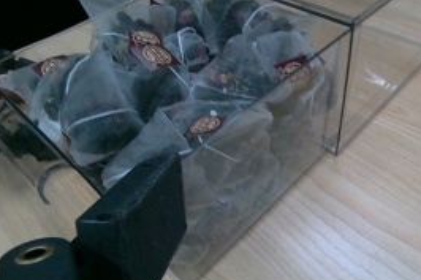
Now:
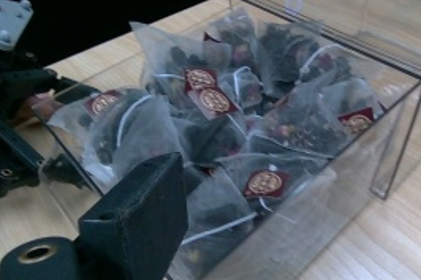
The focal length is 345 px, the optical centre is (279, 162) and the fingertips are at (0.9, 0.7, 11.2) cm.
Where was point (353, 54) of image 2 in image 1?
[290, 11]
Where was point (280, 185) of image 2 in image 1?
[218, 125]
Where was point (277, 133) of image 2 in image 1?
[217, 82]
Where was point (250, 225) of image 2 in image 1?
[190, 162]
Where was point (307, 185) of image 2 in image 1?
[239, 119]
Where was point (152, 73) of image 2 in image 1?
[98, 35]
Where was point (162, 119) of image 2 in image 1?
[105, 71]
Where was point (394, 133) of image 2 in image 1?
[335, 85]
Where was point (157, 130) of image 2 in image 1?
[101, 82]
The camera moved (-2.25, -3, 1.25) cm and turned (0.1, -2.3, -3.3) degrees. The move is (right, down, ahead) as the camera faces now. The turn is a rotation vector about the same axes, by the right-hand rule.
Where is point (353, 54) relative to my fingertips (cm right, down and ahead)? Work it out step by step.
In image 1: (290, 11)
Lens distortion: small
With the camera's turn undone = (290, 11) rotated by (-0.1, 2.3, 3.3) degrees = (313, 13)
Shift in y = 13 - 54 = -41 px
Pixels from centre = 13 - 162 = -149 px
Depth = (focal length · move down - pixels from centre · move ahead) / shift = (345 · (-3) - (-149) · 1.25) / (-41) = (-1035 - (-186.25)) / (-41) = -848.75 / (-41) = 20.7 cm
Right of the camera = (x - centre x) · depth / focal length = (353 - 279) · 20.7 / 345 = 4.4 cm
Down from the camera = (y - centre y) · depth / focal length = (54 - 162) · 20.7 / 345 = -6.5 cm
Offset = (right, down, depth) - fingertips = (4.4, -6.5, 20.7) - (0.9, 0.7, 11.2) = (3.5, -7.2, 9.5) cm
Between the fingers? no
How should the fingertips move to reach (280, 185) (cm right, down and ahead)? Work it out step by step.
In image 1: (218, 125)
Lens distortion: small
With the camera's turn undone = (218, 125) rotated by (-0.1, 2.3, 3.3) degrees = (234, 123)
Shift in y = 123 - 185 = -62 px
Pixels from centre = 123 - 162 = -39 px
Depth = (focal length · move down - pixels from centre · move ahead) / shift = (345 · (-3) - (-39) · 1.25) / (-62) = (-1035 - (-48.75)) / (-62) = -986.25 / (-62) = 15.9 cm
Right of the camera = (x - centre x) · depth / focal length = (280 - 279) · 15.9 / 345 = 0.0 cm
Down from the camera = (y - centre y) · depth / focal length = (185 - 162) · 15.9 / 345 = 1.1 cm
Offset = (right, down, depth) - fingertips = (0.0, 1.1, 15.9) - (0.9, 0.7, 11.2) = (-0.9, 0.4, 4.7) cm
Between the fingers? no
